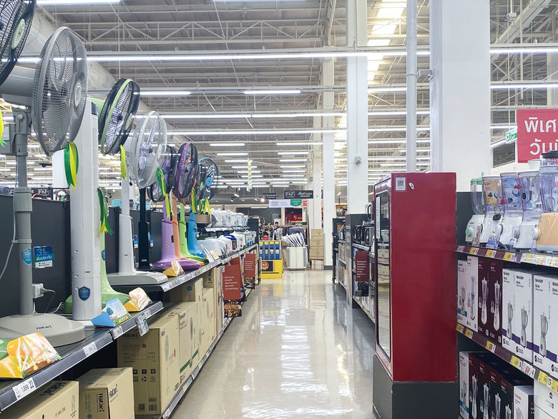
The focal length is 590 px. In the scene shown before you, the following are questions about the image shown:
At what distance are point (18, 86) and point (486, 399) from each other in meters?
2.68

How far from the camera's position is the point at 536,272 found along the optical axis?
106 inches

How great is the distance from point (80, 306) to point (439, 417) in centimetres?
218

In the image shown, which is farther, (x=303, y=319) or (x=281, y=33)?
(x=281, y=33)

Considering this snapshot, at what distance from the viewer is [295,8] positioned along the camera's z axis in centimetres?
1295

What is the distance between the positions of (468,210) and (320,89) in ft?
36.7

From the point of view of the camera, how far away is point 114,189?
430 cm

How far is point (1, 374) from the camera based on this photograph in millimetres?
1711

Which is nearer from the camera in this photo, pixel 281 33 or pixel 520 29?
pixel 520 29

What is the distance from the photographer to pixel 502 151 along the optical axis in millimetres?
24208

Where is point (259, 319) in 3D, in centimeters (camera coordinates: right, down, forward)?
(-29, 165, 878)

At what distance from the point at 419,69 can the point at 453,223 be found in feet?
46.4

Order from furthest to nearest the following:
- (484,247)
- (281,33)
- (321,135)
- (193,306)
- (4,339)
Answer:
(321,135), (281,33), (193,306), (484,247), (4,339)

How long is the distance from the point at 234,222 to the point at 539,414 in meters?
10.2

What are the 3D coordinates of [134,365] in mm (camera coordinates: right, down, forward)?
(-891, 960, 3604)

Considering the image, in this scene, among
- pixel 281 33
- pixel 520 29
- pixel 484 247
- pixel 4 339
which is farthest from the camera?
pixel 281 33

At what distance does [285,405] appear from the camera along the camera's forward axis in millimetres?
4463

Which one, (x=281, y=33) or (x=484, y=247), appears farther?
(x=281, y=33)

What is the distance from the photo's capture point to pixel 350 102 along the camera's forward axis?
37.5 ft

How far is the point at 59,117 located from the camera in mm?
2380

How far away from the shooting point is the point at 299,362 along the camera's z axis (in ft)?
19.3

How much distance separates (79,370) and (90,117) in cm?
147

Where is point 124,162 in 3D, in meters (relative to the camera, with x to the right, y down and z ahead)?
(-0.95, -0.28, 3.68)
